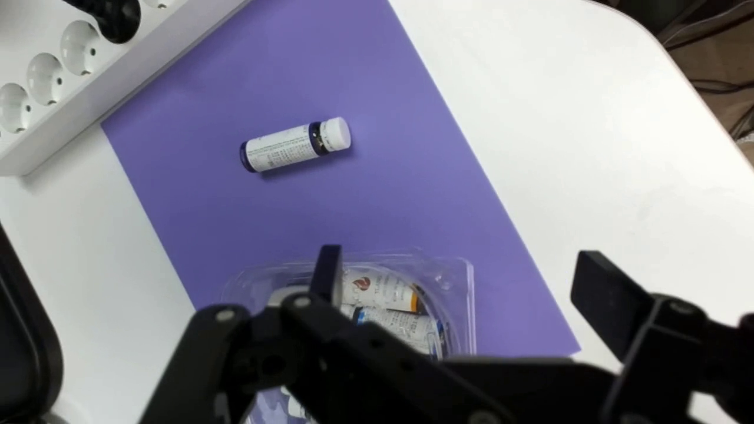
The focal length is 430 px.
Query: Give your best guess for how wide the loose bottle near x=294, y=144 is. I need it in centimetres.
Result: Approx. 2.4 cm.
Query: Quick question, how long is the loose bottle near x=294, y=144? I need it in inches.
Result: Approx. 3.2 in.
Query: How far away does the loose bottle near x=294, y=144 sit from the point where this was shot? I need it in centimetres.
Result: Approx. 29.7 cm.
